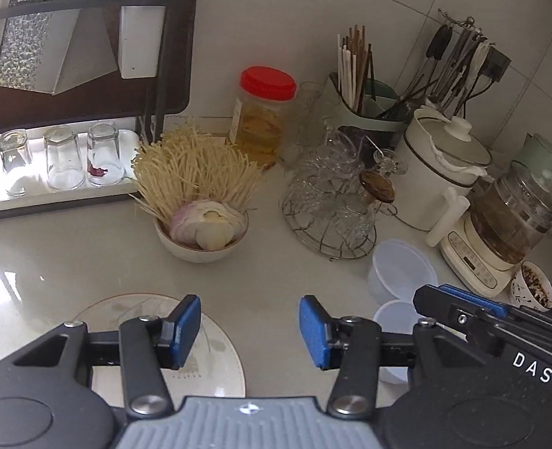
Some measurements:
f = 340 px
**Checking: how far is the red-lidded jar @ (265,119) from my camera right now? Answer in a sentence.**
The camera is separated from the red-lidded jar @ (265,119) by 53.3 centimetres.

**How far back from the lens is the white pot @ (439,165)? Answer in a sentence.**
The white pot @ (439,165) lies at roughly 53.1 centimetres from the camera.

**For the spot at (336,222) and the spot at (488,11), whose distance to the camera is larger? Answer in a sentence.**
Comparing the spot at (336,222) with the spot at (488,11), the object at greater depth is the spot at (488,11).

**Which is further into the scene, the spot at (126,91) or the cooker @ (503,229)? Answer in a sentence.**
For the spot at (126,91) versus the cooker @ (503,229), the deeper object is the cooker @ (503,229).

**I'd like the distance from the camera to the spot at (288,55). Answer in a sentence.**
The distance from the camera to the spot at (288,55) comes out to 55.6 centimetres.

